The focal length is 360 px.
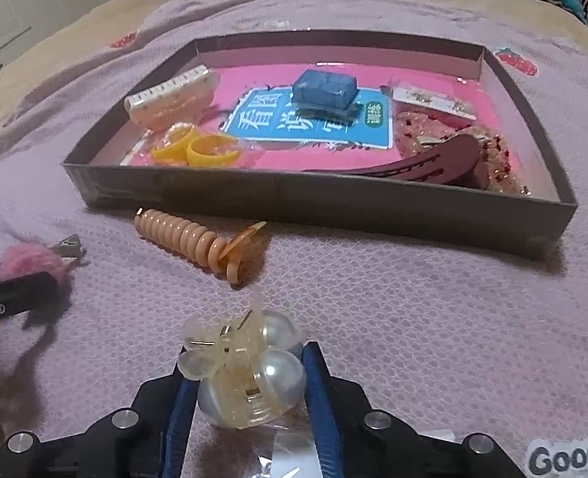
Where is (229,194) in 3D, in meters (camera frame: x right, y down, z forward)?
(-0.033, -0.023, 0.180)

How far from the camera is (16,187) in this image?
25.5cm

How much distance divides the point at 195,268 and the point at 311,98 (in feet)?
0.492

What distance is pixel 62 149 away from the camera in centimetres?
28.5

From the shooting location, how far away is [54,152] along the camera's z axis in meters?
0.284

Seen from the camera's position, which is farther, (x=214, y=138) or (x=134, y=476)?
(x=214, y=138)

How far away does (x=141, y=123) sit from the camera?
24.5cm

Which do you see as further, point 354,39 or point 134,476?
point 354,39

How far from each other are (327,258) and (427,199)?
5.5 cm

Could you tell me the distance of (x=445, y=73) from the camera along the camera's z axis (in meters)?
0.301

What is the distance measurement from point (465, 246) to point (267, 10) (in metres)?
0.492

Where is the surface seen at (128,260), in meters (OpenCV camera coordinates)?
(-0.093, 0.011, 0.184)

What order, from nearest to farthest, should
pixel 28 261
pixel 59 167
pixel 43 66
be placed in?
pixel 28 261
pixel 59 167
pixel 43 66

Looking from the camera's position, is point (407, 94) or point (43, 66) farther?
point (43, 66)

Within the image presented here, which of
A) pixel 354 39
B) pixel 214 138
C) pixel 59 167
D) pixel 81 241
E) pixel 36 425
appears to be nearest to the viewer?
pixel 36 425

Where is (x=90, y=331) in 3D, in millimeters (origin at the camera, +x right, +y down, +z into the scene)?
(-104, 47, 156)

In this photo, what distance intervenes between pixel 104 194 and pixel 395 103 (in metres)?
0.222

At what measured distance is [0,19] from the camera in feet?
4.277

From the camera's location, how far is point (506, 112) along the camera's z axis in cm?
23.4

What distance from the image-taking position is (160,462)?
0.060 m

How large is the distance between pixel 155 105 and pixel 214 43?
14.4 cm

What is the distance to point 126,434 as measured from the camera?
0.063 metres

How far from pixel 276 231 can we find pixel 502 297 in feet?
0.390
